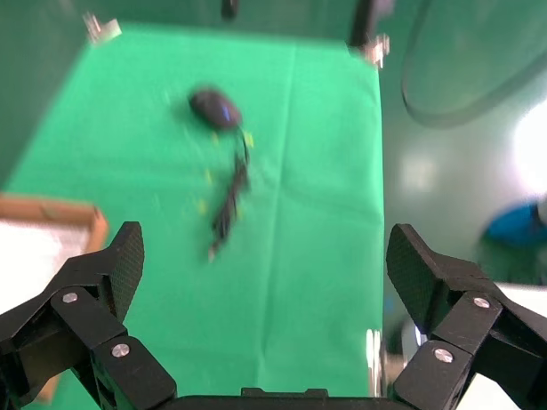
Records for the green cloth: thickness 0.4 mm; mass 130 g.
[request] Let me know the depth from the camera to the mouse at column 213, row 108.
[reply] The camera is 61.7 cm from the mouse at column 213, row 108.
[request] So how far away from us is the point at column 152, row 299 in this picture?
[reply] I'd say 48.9 cm.
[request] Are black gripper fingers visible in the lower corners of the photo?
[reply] Yes, they are.
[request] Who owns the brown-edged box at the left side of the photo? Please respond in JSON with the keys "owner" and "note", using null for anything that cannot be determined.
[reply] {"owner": null, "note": "The owner cannot be determined from the photo."}
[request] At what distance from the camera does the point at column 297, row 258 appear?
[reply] Roughly 53.5 cm from the viewpoint.
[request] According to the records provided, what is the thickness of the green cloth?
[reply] The recorded thickness of the green cloth is 0.4 mm.
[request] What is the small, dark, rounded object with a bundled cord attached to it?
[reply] A computer mouse
